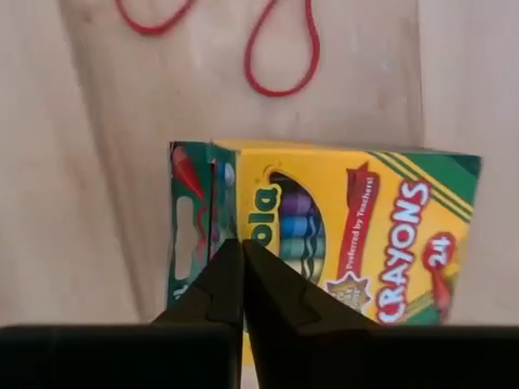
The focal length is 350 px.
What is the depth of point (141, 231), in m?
0.151
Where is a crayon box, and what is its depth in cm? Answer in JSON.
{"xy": [357, 212], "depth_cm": 11.4}
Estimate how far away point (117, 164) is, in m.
0.144
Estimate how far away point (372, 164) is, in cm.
11.2
